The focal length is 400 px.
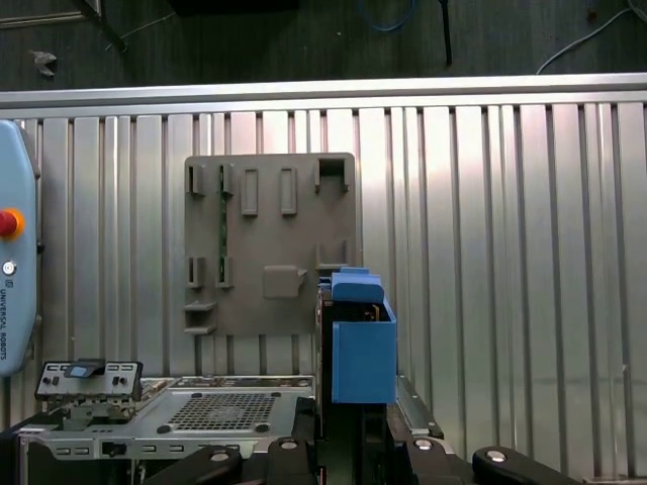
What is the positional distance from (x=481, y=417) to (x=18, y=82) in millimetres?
1669

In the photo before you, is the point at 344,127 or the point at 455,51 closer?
the point at 344,127

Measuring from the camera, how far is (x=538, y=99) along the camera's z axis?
48.7 centimetres

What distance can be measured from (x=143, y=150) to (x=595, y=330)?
598mm

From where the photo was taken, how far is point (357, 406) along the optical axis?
0.123 metres

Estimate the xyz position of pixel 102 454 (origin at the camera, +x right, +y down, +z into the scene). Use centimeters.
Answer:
(-17.5, 16.3, 31.2)

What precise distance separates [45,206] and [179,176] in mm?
173

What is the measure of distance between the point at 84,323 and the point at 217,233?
203 millimetres

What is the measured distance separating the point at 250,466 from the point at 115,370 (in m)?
0.310

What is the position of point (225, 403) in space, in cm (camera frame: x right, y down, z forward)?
(-9.4, 15.0, 38.3)

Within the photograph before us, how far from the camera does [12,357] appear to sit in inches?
17.55

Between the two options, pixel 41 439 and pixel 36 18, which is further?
pixel 36 18

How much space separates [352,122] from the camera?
1.619 feet

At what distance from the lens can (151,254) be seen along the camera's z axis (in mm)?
490

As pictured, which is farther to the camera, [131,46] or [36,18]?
[131,46]

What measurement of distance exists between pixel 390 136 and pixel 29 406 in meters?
0.555

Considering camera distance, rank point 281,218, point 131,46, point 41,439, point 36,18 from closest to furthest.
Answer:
point 41,439
point 281,218
point 36,18
point 131,46

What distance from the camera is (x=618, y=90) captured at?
49.2 centimetres

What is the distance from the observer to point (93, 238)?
0.492m

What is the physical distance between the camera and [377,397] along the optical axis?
11.6 cm

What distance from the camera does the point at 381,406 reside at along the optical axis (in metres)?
0.123

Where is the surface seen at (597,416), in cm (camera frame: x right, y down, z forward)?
(33.1, 20.4, 47.7)

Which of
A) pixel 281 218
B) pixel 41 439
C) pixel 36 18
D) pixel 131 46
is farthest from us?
pixel 131 46
